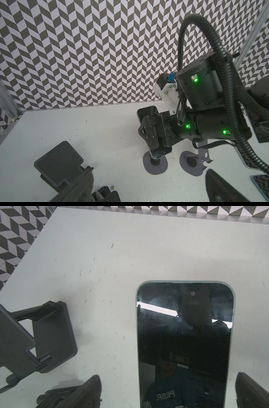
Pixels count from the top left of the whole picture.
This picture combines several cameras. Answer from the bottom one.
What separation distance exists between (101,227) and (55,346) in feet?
0.942

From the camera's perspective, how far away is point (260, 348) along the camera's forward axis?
0.535ft

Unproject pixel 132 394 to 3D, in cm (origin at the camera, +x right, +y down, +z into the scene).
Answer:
(-0.1, 12.7, 21.1)

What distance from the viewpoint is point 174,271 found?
0.256 metres

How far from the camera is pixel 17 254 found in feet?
1.560

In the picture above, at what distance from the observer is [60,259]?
382 mm

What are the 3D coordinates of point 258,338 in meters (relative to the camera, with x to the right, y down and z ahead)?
(0.187, 0.044, 0.168)

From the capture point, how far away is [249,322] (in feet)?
0.586

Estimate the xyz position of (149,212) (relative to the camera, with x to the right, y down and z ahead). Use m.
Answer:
(0.041, -0.227, 0.340)

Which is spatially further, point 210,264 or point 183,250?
point 183,250

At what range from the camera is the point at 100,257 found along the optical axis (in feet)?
1.110

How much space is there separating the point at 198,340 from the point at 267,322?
0.176m

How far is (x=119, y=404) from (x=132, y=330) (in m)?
0.108

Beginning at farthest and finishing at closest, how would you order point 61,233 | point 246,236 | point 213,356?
1. point 61,233
2. point 246,236
3. point 213,356

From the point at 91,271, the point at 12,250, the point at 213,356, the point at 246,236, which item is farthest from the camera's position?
the point at 12,250

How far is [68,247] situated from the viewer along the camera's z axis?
0.390 m

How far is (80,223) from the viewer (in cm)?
41.2

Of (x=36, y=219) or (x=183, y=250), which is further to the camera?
(x=36, y=219)

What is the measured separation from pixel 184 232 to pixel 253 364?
274mm

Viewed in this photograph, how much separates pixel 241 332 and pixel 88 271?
0.330m

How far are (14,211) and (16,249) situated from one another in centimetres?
9.4

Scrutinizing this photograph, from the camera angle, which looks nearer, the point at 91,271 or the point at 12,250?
the point at 91,271

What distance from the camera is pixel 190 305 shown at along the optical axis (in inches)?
3.59
